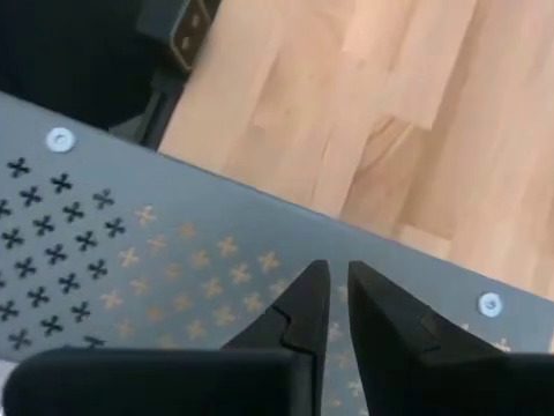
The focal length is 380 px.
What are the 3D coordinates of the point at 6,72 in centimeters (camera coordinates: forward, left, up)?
(31.7, 21.5, 10.8)

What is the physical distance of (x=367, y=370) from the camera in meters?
0.084

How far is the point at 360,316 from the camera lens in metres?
0.088

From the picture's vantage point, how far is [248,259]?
0.455ft

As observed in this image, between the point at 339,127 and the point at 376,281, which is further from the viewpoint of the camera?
the point at 339,127

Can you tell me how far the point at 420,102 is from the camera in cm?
30.1

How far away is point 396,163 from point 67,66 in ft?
0.896

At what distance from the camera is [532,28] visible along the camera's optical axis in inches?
11.96

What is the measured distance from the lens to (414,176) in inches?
11.72

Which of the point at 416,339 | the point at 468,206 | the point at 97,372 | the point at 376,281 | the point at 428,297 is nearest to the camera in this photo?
the point at 97,372

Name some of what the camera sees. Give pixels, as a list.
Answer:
- grey perforated plate (114, 266)

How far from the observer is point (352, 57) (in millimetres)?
304

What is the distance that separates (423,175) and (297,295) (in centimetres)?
25.1

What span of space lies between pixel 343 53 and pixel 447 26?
0.094 metres

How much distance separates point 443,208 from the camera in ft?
0.970

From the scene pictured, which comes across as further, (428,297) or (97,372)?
(428,297)

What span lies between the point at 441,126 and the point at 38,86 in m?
0.326

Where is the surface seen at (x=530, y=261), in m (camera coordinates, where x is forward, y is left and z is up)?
(0.292, -0.211, -0.045)
